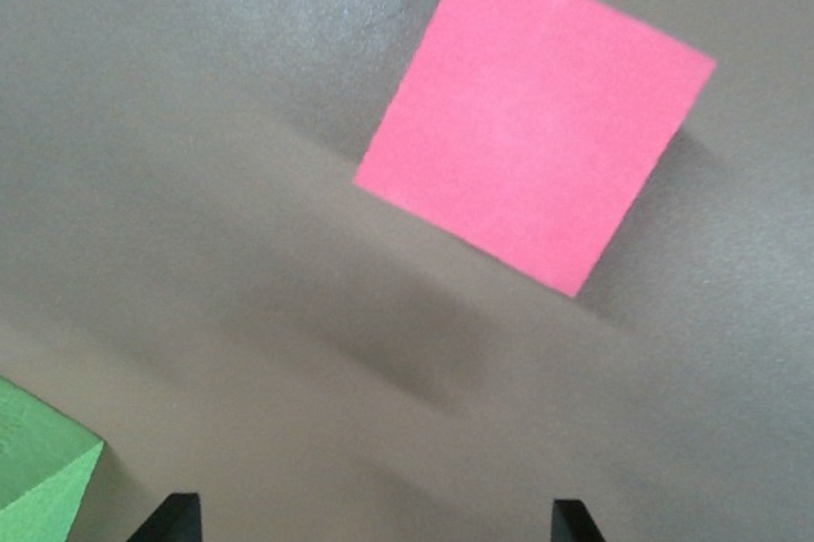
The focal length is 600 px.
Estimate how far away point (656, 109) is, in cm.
12.8
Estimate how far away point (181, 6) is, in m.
0.195
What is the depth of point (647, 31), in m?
0.125
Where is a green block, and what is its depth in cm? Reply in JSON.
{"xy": [5, 462], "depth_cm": 20.7}
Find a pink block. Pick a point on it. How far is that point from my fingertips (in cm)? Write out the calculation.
Where the fingertips would meet: at (377, 529), depth ≈ 16.4 cm
Pink block: at (541, 102), depth ≈ 13.1 cm
Forward = object depth - fingertip depth = 13.1 - 16.4 = -3.3 cm
Right of the fingertips ≈ 3.8 cm
Down from the fingertips ≈ -10.7 cm
Total distance = √(forward² + right² + down²) = √((-3.3)² + 3.8² + (-10.7)²) = 11.8 cm
